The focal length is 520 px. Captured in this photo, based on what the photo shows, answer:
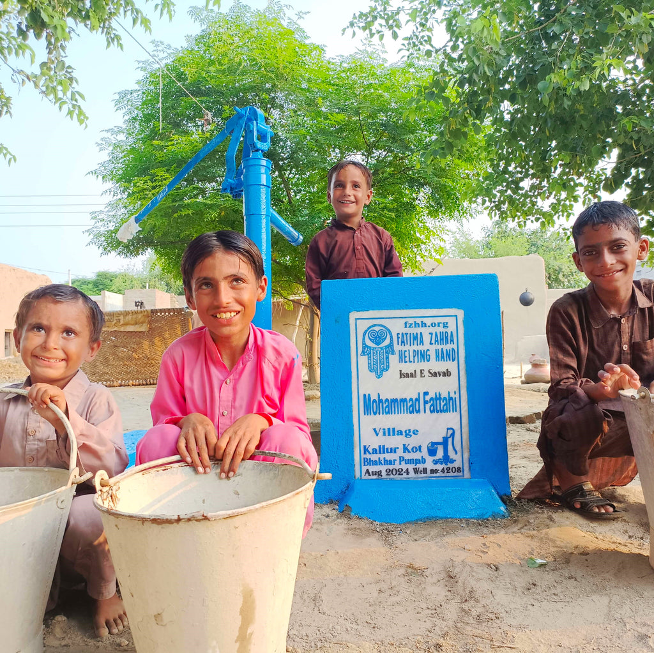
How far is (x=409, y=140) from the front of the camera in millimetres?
7680

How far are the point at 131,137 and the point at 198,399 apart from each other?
9.37 m

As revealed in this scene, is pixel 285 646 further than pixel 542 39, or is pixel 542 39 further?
pixel 542 39

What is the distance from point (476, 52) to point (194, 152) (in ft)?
18.0

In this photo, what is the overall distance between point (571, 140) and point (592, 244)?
231cm

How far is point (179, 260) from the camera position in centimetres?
927

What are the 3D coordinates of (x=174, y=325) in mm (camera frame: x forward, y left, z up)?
(9586, 2819, 12)

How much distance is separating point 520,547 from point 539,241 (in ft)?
113

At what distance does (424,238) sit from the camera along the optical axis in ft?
27.7

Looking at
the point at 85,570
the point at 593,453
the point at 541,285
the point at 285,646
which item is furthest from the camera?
the point at 541,285

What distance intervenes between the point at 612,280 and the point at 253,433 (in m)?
1.70

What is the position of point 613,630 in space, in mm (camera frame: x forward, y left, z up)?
(1457, -802, -853)

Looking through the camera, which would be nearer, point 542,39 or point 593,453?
point 593,453

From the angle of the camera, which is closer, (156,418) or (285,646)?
(285,646)

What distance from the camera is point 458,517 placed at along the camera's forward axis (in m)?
2.35

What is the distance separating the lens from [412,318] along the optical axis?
8.57 ft

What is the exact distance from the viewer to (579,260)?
2.34 m

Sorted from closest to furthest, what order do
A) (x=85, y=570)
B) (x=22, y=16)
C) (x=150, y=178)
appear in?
1. (x=85, y=570)
2. (x=22, y=16)
3. (x=150, y=178)

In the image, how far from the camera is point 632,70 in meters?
3.74

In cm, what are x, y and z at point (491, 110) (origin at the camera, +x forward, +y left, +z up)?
(392, -124, 163)

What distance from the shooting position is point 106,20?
4.96 m

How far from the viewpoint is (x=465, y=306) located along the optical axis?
260cm

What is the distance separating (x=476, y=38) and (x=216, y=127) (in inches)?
238
